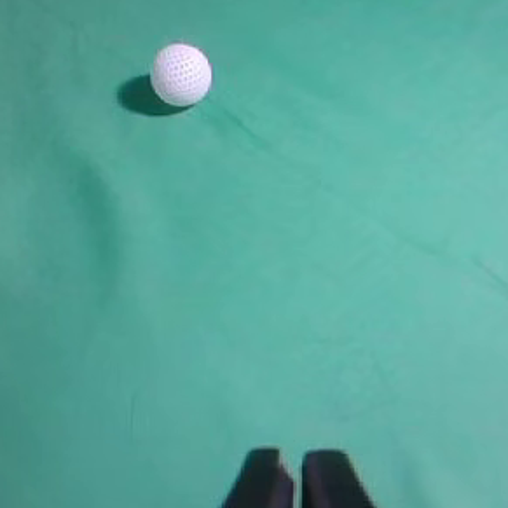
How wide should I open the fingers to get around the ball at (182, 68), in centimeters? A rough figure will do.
about 4 centimeters
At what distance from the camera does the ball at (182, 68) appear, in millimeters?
about 555 millimeters
